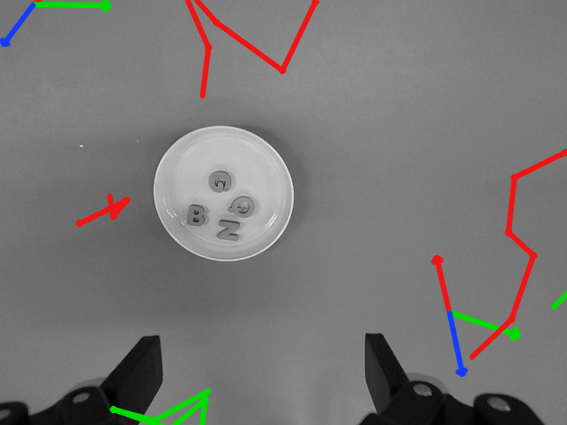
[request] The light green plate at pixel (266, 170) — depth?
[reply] It's 50.0 cm away.
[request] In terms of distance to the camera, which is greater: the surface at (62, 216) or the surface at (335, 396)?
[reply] Looks like the surface at (335, 396).
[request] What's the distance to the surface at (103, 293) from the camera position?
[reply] About 56.5 cm.
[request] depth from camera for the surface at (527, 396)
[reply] The depth is 63.3 cm.
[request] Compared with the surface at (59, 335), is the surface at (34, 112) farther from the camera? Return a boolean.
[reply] false
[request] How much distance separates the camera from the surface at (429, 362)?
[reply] Close to 60.9 cm.
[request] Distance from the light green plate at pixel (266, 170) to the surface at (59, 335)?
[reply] Around 46.1 cm, point to point.
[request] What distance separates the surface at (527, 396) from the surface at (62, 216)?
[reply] Somewhere around 86.6 cm.
